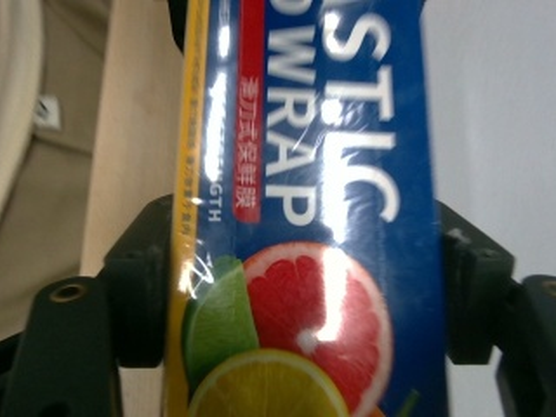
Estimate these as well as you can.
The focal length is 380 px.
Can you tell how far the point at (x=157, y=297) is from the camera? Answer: 7.4 cm or so.
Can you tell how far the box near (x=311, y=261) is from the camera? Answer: 6.9 cm or so.
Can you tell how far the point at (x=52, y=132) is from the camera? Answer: 18.4 cm or so.
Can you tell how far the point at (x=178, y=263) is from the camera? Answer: 6.9 cm or so.
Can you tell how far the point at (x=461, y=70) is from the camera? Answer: 18.5 cm or so.
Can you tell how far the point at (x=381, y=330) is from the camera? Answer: 6.9 cm or so.
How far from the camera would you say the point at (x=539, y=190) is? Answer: The depth is 17.1 cm.
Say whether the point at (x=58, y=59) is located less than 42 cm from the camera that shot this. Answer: yes
